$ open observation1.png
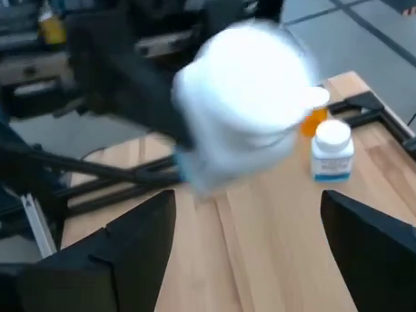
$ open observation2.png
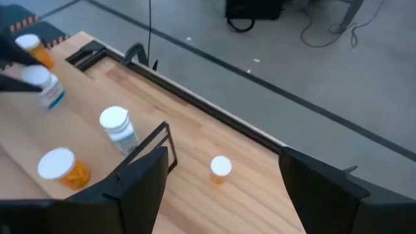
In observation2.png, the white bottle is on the left.
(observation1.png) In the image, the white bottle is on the right.
